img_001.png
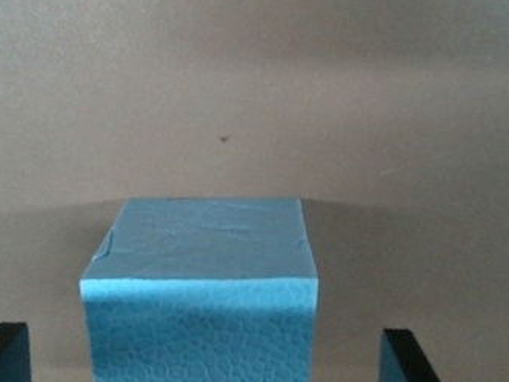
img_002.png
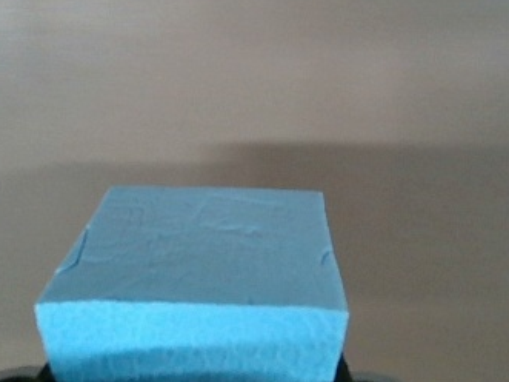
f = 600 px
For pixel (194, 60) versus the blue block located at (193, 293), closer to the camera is the blue block located at (193, 293).
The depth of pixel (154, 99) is 9 inches.
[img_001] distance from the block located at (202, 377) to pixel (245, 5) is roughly 4 inches
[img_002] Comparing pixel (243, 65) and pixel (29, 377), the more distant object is pixel (243, 65).
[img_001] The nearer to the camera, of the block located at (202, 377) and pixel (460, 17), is the block located at (202, 377).
